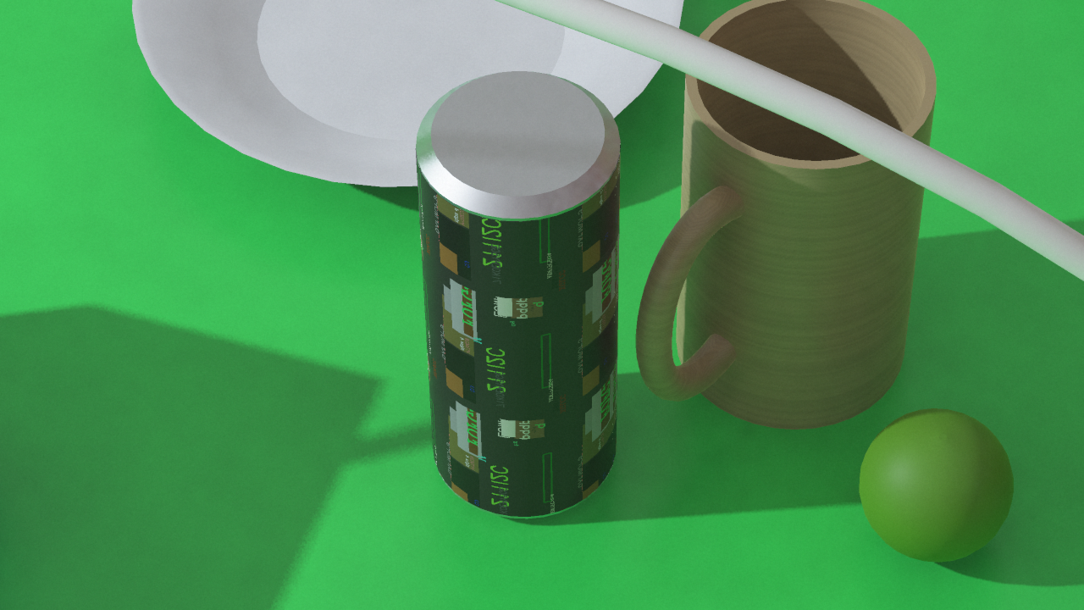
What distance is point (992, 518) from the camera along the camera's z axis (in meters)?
0.859

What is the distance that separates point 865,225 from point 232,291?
0.208 m

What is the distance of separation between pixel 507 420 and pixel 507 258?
66 millimetres

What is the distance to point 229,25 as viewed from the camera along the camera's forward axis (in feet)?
3.331

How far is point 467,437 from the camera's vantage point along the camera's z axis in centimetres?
86.8

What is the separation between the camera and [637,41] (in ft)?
2.048

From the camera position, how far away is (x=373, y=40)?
39.99 inches

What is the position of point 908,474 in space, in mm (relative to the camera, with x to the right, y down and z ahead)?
(100, 46, 854)

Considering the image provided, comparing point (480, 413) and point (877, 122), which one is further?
point (480, 413)

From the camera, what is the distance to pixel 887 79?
34.69 inches

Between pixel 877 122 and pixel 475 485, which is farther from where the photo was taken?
pixel 475 485

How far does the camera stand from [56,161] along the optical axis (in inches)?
38.86

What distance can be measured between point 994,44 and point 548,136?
10.24 inches

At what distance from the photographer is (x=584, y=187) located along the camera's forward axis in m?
0.797

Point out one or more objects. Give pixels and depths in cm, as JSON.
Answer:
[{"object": "can", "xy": [521, 290], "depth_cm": 81.4}]

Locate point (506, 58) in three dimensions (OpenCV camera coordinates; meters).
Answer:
(-0.012, -0.080, 1.010)

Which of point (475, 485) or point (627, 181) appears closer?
point (475, 485)

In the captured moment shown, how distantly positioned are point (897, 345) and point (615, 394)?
0.294 ft
